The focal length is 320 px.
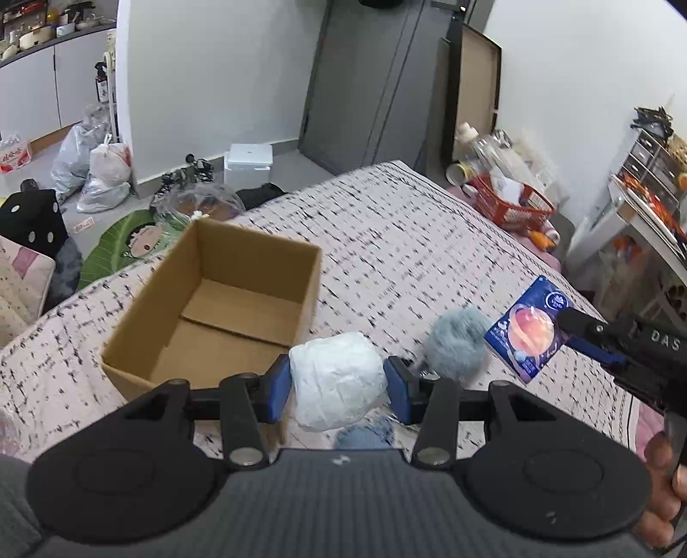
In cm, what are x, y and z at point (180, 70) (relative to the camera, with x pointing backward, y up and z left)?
(-88.4, 81.0, 59.8)

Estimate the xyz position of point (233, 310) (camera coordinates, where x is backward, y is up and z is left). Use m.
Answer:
(-0.360, -0.028, 0.124)

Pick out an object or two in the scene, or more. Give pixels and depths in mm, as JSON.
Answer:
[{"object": "patterned bedspread", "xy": [407, 241], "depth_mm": 512}, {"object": "red basket", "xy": [511, 201], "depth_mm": 644}, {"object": "white box", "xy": [249, 163], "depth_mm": 1191}, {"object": "green cushion", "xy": [125, 244], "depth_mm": 940}, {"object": "grey-blue plush toy", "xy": [457, 343], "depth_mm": 318}]

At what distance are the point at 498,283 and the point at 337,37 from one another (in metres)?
1.336

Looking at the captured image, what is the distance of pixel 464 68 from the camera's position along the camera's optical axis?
2.091 feet

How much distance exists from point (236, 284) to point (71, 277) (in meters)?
0.869

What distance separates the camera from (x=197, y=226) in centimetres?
32.8

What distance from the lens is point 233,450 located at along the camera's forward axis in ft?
0.200

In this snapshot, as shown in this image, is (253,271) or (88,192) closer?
(253,271)

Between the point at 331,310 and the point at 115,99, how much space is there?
4.482ft

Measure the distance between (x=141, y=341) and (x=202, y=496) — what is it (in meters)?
0.265

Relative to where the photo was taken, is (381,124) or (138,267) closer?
(138,267)

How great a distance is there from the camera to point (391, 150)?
1.269 m

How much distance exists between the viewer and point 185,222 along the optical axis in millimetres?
1015

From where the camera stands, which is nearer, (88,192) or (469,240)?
(469,240)

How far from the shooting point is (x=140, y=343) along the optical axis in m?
0.251

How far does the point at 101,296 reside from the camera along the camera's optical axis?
12.57 inches

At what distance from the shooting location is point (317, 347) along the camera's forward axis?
0.140m
